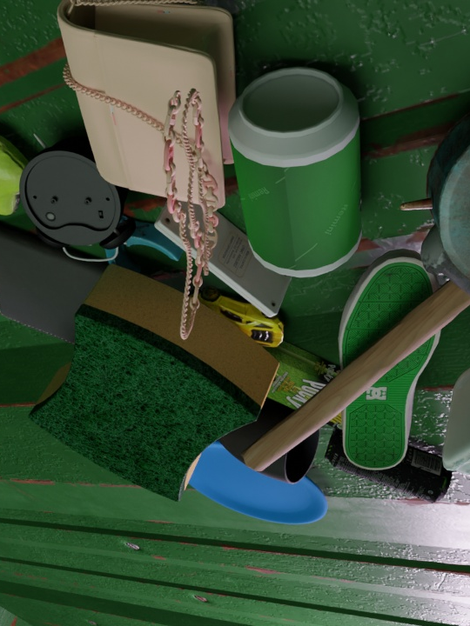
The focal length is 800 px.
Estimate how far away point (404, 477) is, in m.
0.87
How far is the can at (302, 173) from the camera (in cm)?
57.2
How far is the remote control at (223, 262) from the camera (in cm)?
69.8
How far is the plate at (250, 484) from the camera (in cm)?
110.3
